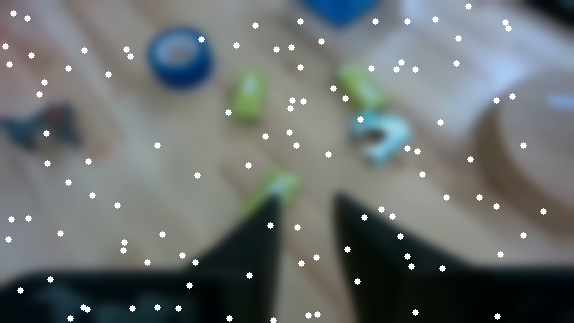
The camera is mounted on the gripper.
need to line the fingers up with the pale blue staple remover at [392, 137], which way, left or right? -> In this image, the pale blue staple remover at [392, 137] sits on the gripper's right.
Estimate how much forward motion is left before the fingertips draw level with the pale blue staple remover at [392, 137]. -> The fingertips would draw even with the pale blue staple remover at [392, 137] after a forward move of 15.1 centimeters.
